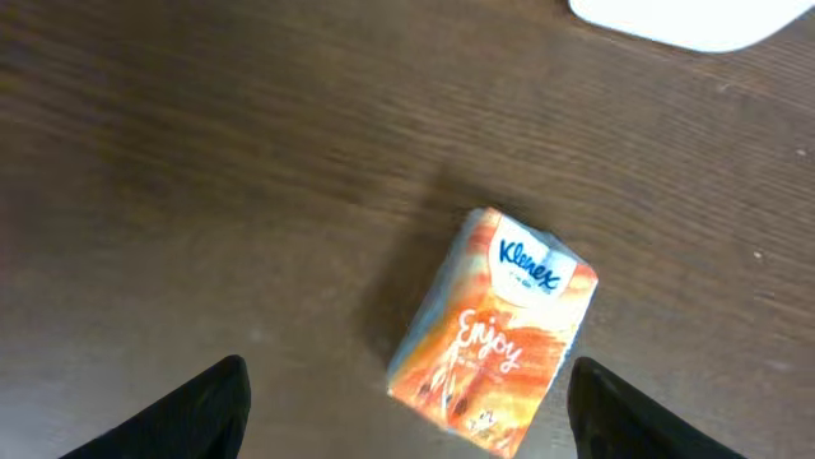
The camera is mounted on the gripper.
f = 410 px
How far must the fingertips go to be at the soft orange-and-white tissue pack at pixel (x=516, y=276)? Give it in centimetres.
Around 6.3 cm
